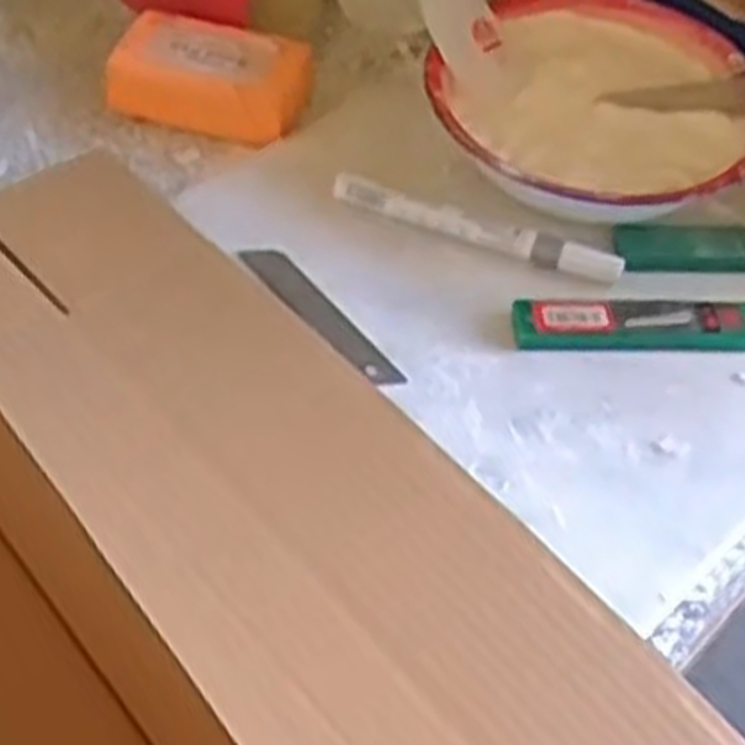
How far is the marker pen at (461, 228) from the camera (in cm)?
61.2
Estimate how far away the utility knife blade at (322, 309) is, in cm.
57.7
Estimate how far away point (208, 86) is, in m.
0.652
